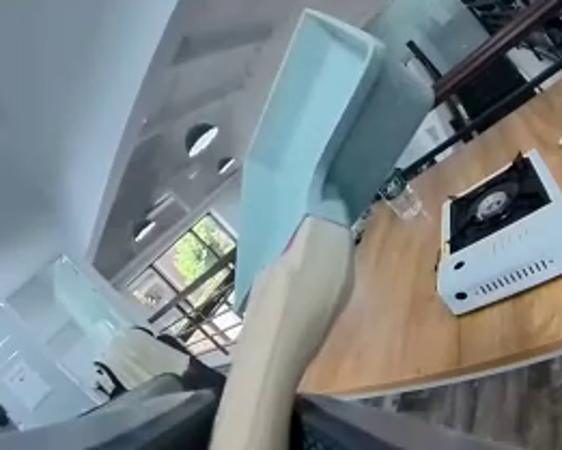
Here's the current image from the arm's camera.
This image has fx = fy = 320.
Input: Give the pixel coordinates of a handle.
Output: <250, 418>
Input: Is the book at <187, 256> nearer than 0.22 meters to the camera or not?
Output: no book visible
